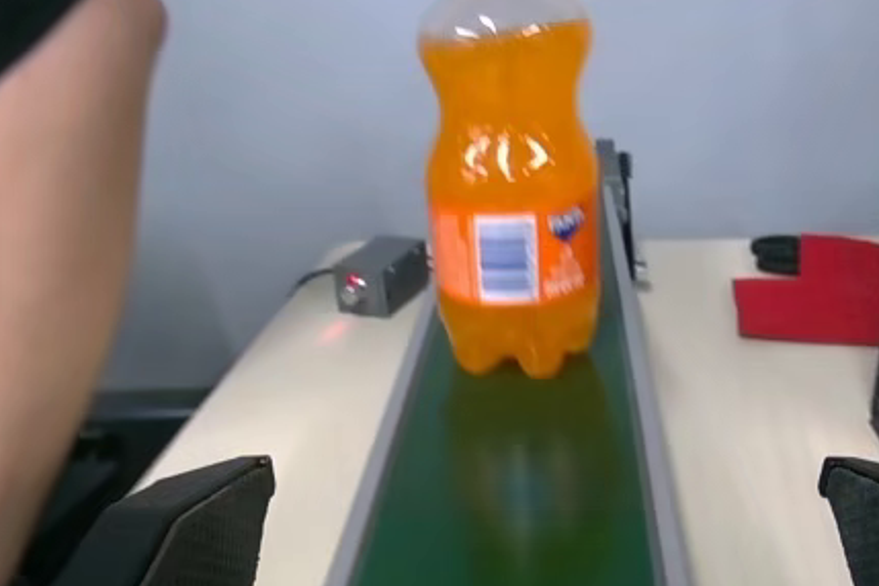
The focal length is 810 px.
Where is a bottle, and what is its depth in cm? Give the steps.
Location: (511, 166)
Opposite edges: (429, 164), (593, 157)
Apparent size = sqrt((593 - 429)^2 + (164 - 157)^2) = 164 px
Actual size: about 6.0 cm
Distance = focal length * actual size / apparent size = 810 * 6.0 / 164 = 29.6 cm
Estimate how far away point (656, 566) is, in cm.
21.2
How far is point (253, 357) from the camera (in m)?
0.523
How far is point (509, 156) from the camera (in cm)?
28.3
